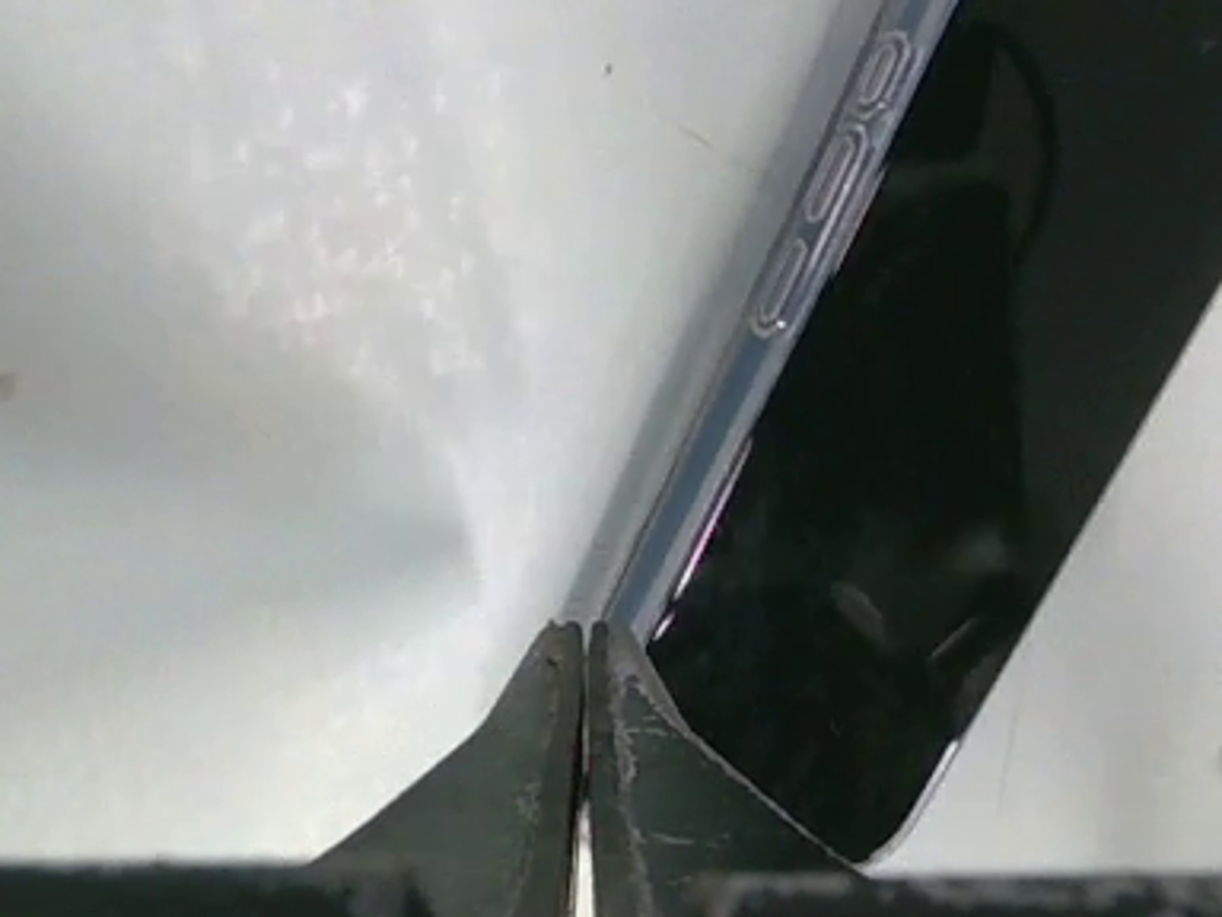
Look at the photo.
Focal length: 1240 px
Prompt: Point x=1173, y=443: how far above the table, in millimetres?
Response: approximately 0mm

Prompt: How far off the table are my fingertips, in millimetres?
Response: approximately 22mm

